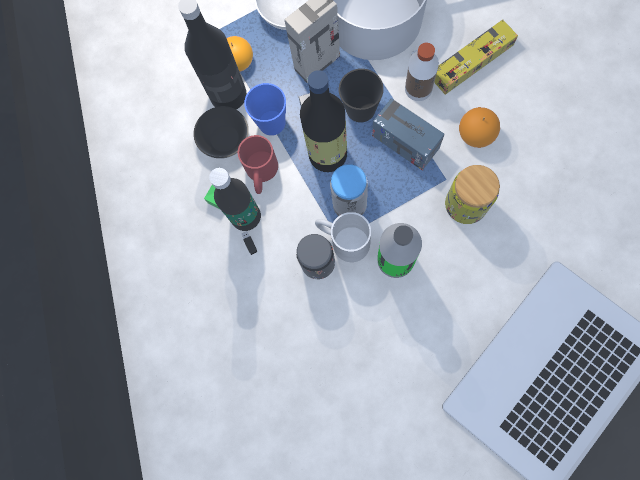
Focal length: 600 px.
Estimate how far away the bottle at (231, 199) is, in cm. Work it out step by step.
Actual size ≈ 5.8 cm
Opposite edges: (220, 209), (247, 188)
Apparent size = sqrt((247 - 220)^2 + (209 - 188)^2) = 34 px
Depth = focal length * actual size / apparent size = 600 * 5.8 / 34 = 102.4 cm
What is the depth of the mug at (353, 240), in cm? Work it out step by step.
Actual size ≈ 8.4 cm
Opposite edges: (337, 217), (364, 255)
Apparent size = sqrt((364 - 337)^2 + (255 - 217)^2) = 47 px
Depth = focal length * actual size / apparent size = 600 * 8.4 / 47 = 107.2 cm
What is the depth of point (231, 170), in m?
1.19
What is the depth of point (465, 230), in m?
1.14
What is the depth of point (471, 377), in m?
1.06
